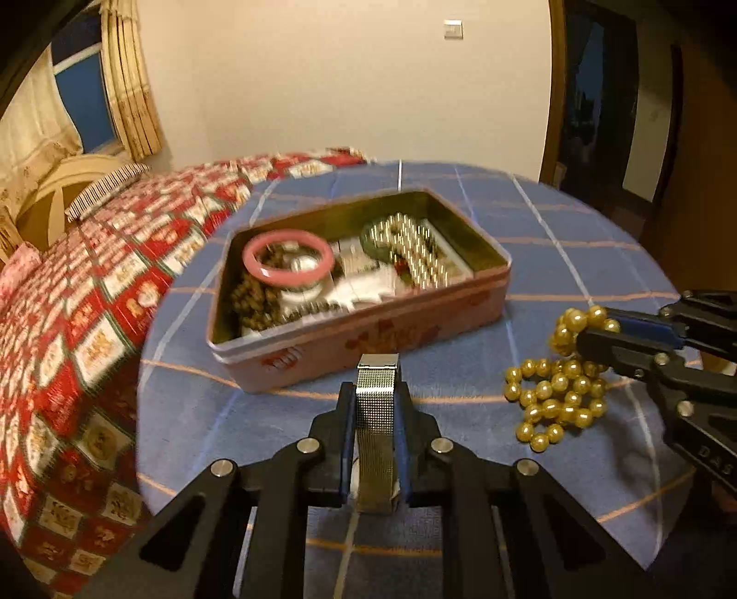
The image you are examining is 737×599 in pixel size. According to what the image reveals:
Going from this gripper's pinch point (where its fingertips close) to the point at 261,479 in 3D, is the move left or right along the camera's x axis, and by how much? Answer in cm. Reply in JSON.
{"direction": "left", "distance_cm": 3.3}

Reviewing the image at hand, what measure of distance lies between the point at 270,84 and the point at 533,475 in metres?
2.03

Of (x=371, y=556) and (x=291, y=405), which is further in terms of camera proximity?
(x=291, y=405)

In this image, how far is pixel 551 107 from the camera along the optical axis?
0.79 m

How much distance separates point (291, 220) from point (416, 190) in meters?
0.13

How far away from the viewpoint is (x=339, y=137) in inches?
54.81

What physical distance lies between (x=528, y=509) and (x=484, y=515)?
0.041ft

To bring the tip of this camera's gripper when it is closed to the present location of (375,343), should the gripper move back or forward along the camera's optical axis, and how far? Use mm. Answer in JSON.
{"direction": "forward", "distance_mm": 43}

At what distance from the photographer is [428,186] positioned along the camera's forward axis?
0.37 meters

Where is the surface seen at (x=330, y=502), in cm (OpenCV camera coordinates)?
(-1.1, 5.2, 6.7)

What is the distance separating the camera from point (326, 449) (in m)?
0.08

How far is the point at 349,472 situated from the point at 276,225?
0.24 metres

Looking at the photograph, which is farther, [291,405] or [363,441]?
[291,405]

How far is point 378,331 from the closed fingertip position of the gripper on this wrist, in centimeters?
4.5

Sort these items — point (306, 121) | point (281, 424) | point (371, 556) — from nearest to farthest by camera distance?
point (371, 556), point (281, 424), point (306, 121)

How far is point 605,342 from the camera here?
10.0cm

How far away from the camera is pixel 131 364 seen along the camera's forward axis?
0.25 m

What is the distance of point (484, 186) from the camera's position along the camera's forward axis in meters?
0.37

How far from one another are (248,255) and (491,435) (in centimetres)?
22.1

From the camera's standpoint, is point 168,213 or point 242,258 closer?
point 242,258

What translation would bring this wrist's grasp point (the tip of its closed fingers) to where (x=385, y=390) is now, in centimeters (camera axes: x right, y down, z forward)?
(0.6, -0.4, -1.6)

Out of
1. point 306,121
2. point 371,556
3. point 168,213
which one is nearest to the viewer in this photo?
point 371,556

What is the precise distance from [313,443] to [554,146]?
1.45 m

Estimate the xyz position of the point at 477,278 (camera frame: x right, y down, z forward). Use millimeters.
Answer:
(64, -24, 163)

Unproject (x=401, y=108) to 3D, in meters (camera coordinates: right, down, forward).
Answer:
(0.150, -1.041, 1.131)

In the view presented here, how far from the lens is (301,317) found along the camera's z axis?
21.7cm

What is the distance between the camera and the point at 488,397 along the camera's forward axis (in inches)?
6.22
